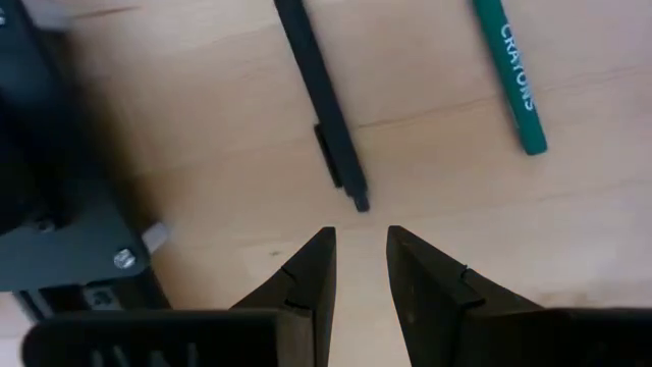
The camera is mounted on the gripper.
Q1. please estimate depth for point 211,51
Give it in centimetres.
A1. Close to 13.8 cm.

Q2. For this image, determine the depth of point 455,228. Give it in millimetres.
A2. Roughly 153 mm from the viewpoint.

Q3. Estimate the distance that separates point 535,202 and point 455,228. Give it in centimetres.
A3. Somewhere around 3.5 cm.

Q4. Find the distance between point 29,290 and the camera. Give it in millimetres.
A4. I'd say 168 mm.

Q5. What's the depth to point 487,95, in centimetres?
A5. It's 12.9 cm away.

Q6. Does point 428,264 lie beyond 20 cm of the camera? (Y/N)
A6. N

